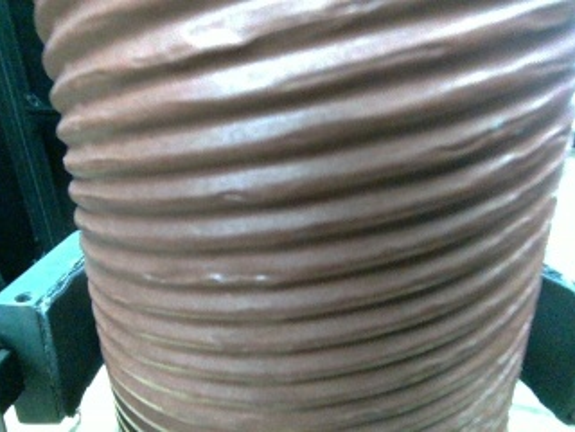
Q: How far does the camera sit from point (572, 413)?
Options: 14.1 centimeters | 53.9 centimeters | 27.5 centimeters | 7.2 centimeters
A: 7.2 centimeters
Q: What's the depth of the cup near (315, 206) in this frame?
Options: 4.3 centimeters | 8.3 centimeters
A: 4.3 centimeters
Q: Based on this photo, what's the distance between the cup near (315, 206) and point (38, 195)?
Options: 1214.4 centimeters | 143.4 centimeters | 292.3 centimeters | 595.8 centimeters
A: 143.4 centimeters
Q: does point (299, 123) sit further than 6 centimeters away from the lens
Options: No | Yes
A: No
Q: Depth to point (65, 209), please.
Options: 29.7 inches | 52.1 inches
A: 52.1 inches
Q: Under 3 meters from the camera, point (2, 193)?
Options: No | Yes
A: Yes
